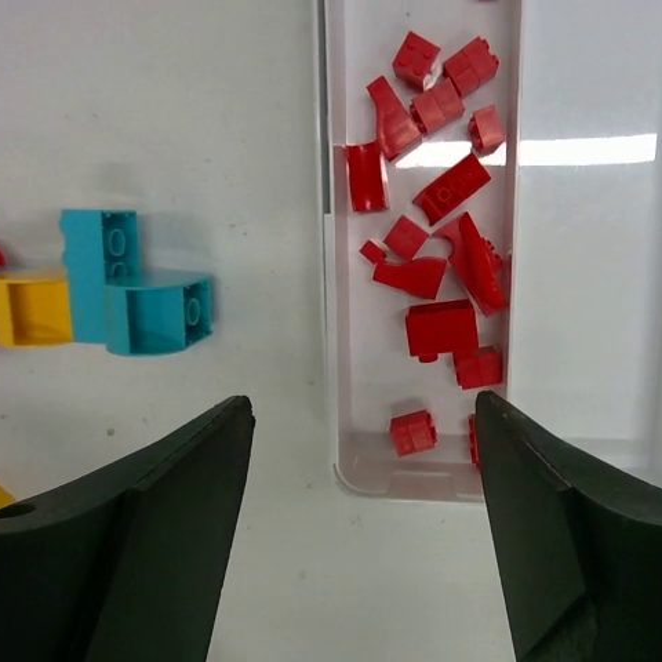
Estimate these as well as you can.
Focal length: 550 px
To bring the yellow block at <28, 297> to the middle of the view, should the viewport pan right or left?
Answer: left
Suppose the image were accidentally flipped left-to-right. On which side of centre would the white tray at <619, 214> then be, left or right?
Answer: left
